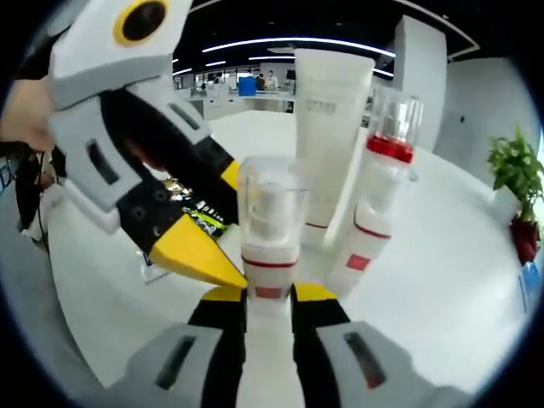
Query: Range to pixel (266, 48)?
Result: roughly 151.0 in
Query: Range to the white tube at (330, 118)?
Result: roughly 4.5 in
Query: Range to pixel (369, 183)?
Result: roughly 3.8 in
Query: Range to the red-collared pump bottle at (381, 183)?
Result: roughly 3.4 in
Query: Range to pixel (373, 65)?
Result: roughly 3.3 in
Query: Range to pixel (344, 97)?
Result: roughly 4.1 in
